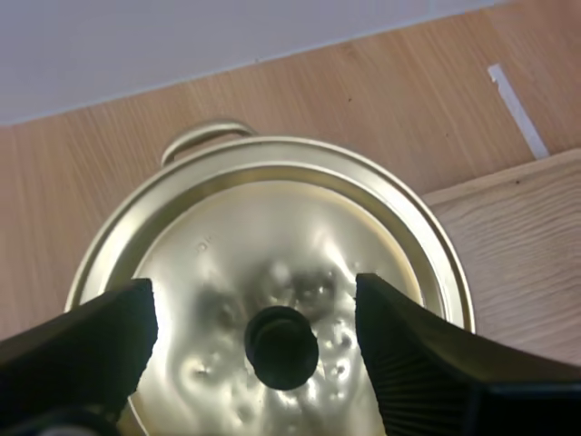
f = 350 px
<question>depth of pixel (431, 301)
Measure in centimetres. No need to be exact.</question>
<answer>16 cm.</answer>
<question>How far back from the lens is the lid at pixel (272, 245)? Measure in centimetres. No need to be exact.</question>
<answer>16 cm.</answer>
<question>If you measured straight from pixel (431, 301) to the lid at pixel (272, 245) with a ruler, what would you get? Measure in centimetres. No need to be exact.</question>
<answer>8 cm.</answer>
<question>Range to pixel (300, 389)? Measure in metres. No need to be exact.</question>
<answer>0.15 m.</answer>
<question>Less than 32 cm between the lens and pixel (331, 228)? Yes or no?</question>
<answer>Yes.</answer>
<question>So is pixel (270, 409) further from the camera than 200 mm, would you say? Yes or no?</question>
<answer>No.</answer>
